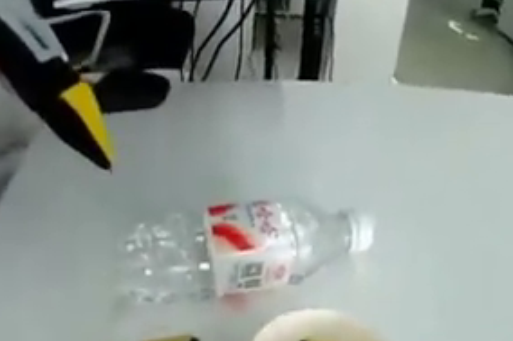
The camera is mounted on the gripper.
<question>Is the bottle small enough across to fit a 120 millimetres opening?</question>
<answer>Yes</answer>
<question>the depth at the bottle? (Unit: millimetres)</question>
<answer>223 millimetres</answer>
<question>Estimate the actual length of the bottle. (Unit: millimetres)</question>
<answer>175 millimetres</answer>
